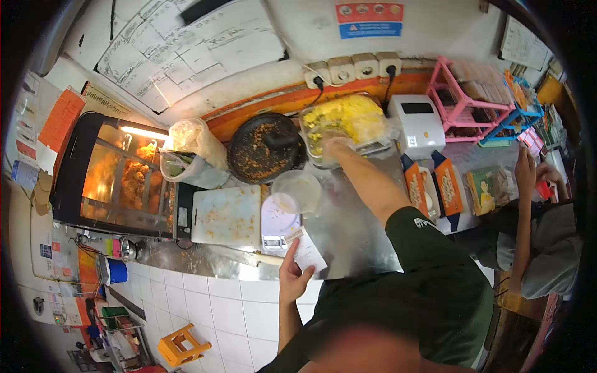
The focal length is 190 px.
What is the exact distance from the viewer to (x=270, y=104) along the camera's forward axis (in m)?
0.705

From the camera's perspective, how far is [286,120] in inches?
28.06

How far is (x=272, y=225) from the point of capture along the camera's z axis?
641mm

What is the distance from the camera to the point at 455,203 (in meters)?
0.453

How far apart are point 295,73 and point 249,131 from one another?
1.006 feet

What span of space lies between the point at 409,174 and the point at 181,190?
900 millimetres

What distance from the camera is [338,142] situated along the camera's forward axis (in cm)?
47.3

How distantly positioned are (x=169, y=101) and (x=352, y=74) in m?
0.735

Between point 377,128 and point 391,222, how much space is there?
1.277ft

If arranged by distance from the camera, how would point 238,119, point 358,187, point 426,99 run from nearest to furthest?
1. point 358,187
2. point 426,99
3. point 238,119

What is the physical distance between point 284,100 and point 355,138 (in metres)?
0.311

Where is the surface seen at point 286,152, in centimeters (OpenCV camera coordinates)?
(-3.6, -13.9, 69.0)

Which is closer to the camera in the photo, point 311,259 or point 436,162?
point 311,259

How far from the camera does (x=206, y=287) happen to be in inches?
64.73

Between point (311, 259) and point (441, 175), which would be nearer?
point (311, 259)

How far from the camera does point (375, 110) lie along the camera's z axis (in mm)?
577

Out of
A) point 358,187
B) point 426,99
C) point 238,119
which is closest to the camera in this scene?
point 358,187

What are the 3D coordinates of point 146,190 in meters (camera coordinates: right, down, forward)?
(-0.569, -0.002, 0.563)

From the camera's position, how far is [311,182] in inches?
26.16

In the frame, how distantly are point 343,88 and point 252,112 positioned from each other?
389 millimetres

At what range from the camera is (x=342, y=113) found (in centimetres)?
63.4

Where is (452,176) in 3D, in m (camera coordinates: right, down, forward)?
(0.495, -0.047, 0.455)

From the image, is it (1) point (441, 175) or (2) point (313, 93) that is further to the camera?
(2) point (313, 93)
